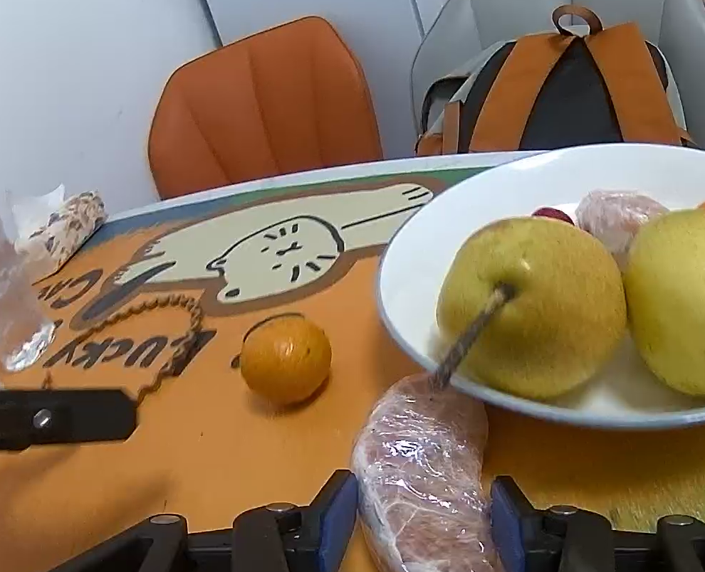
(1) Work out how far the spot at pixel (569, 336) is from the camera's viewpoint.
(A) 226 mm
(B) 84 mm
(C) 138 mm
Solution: C
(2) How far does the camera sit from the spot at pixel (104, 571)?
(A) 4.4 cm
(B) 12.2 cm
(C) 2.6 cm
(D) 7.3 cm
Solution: D
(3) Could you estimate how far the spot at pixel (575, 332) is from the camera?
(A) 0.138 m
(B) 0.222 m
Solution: A
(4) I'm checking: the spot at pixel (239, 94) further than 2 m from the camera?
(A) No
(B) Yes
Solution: A
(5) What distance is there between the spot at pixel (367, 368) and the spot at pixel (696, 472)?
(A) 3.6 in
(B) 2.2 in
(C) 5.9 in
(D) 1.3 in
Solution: C
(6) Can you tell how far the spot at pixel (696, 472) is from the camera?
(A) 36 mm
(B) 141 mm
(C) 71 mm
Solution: B
